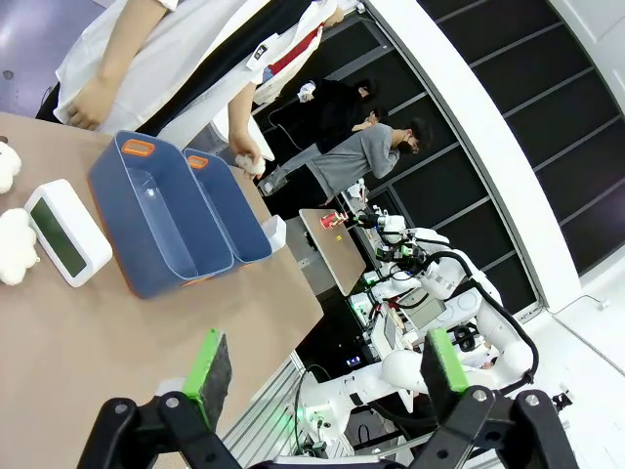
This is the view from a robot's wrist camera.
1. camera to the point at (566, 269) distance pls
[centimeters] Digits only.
345.2
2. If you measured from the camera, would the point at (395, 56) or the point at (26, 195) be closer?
point at (26, 195)
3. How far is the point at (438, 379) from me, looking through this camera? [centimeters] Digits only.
11.6
